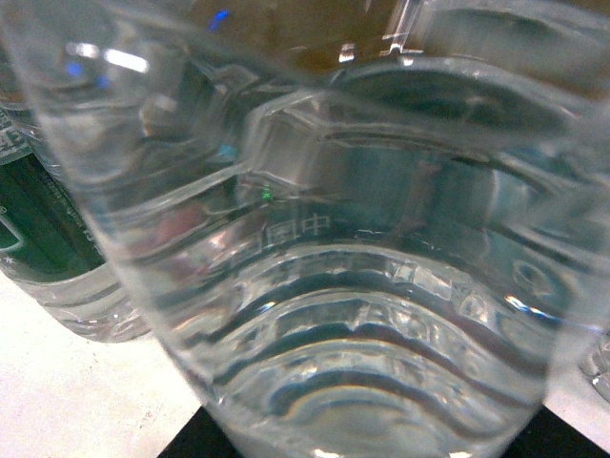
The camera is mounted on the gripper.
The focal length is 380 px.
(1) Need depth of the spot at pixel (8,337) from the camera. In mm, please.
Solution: 243mm
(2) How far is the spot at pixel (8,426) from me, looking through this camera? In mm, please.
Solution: 198mm
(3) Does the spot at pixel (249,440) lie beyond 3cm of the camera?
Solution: Yes
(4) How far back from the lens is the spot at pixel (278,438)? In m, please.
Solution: 0.080m
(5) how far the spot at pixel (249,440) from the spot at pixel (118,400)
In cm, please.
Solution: 15.8cm
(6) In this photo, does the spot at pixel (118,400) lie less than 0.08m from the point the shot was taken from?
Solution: No
